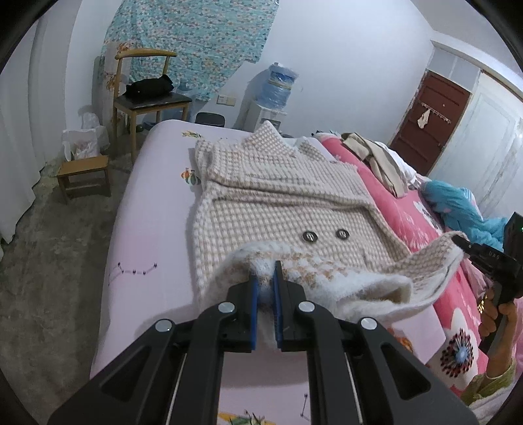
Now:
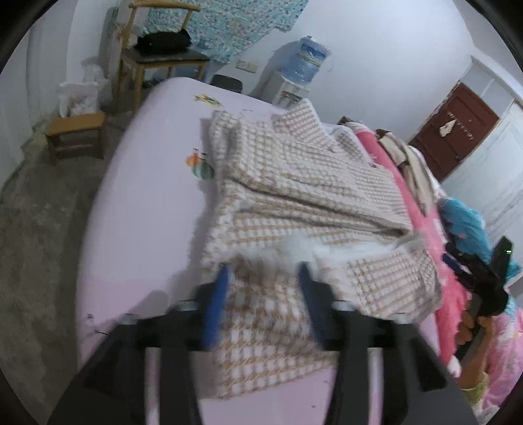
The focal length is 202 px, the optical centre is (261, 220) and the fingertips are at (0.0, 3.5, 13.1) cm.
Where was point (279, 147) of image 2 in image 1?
[245, 158]
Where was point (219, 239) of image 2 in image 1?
[204, 212]
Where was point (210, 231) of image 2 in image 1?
[197, 209]
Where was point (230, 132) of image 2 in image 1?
[209, 153]
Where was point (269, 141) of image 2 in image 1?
[236, 155]
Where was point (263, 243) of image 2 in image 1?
[235, 217]
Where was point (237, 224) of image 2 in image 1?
[216, 207]
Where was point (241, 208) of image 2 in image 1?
[218, 196]
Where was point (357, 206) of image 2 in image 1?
[310, 189]
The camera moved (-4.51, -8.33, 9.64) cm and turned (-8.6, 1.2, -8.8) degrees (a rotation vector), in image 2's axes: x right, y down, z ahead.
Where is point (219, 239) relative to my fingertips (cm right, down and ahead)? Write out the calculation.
Same point in image 1: (204, 212)
Lens distortion: small
Corrected for the turn = (204, 212) rotated by (8.6, -1.2, 8.8) degrees = (202, 172)
Disparity in y = 172 - 239 = -67 px
Pixels from centre = 172 - 220 = -48 px
Depth = (focal length × move down - pixels from centre × move ahead) / disparity = (202 × (-8.33) - (-48) × 9.64) / (-67) = (-1682.66 - (-462.72)) / (-67) = -1219.94 / (-67) = 18.2 cm
Right of the camera = (x - centre x) × depth / focal length = (219 - 261) × 18.2 / 202 = -3.8 cm
Down from the camera = (y - centre y) × depth / focal length = (239 - 220) × 18.2 / 202 = 1.7 cm
From the fingertips = (right, down, depth) - fingertips = (-3.8, 1.7, 18.2) - (0.0, 3.5, 13.1) = (-3.8, -1.8, 5.1) cm
Would the fingertips close on that exact spot? no
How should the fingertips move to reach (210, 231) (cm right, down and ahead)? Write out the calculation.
Same point in image 1: (197, 209)
Lens distortion: small
Corrected for the turn = (197, 209) rotated by (8.6, -1.2, 8.8) degrees = (196, 168)
Disparity in y = 168 - 231 = -63 px
Pixels from centre = 168 - 220 = -52 px
Depth = (focal length × move down - pixels from centre × move ahead) / disparity = (202 × (-8.33) - (-52) × 9.64) / (-63) = (-1682.66 - (-501.28)) / (-63) = -1181.38 / (-63) = 18.8 cm
Right of the camera = (x - centre x) × depth / focal length = (210 - 261) × 18.8 / 202 = -4.7 cm
Down from the camera = (y - centre y) × depth / focal length = (231 - 220) × 18.8 / 202 = 1.0 cm
From the fingertips = (right, down, depth) - fingertips = (-4.7, 1.0, 18.8) - (0.0, 3.5, 13.1) = (-4.7, -2.5, 5.7) cm
Would the fingertips close on that exact spot? no
